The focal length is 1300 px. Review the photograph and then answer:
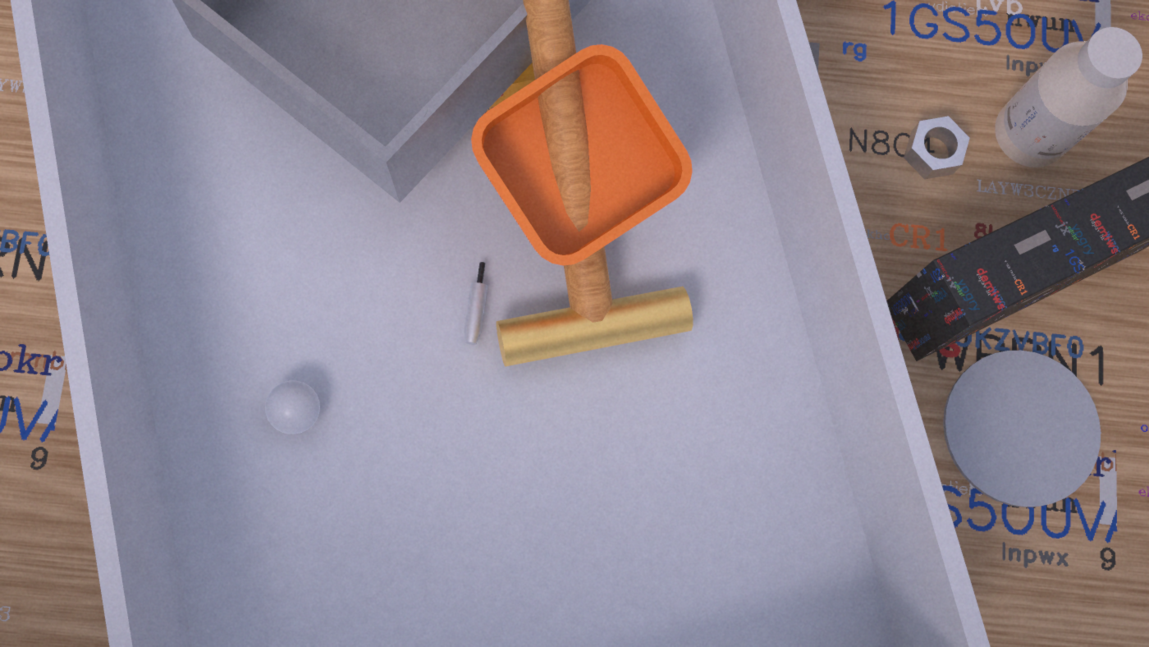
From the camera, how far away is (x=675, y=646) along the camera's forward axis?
0.72m

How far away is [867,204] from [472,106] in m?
0.25

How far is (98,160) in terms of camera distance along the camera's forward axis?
0.74m

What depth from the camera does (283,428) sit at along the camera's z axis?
717 mm

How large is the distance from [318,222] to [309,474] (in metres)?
0.15

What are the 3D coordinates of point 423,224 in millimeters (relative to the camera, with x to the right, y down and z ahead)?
(-90, -59, 771)

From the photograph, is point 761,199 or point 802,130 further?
point 761,199

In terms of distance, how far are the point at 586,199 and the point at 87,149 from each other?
0.911ft

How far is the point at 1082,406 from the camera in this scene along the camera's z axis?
2.512ft

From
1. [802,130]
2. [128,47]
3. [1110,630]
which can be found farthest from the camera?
[128,47]

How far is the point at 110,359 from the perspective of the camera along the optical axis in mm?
667

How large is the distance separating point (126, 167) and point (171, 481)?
19.0 cm

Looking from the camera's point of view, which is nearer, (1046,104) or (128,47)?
(1046,104)

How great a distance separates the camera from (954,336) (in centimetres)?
70.6

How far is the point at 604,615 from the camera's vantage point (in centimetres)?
72.3

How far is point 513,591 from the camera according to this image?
0.72 m

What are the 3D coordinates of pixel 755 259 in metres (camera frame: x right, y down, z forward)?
(0.109, -0.039, 0.777)

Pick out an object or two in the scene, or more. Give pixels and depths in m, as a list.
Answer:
- hammer [572, 176]: 0.714 m
- box [1024, 261]: 0.691 m
